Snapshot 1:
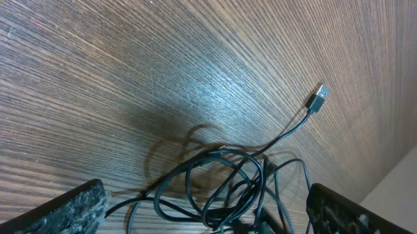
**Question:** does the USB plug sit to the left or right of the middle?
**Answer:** Right

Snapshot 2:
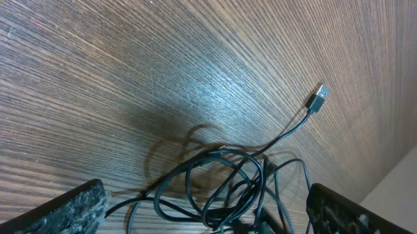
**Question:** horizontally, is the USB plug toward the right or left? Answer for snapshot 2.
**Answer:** Right

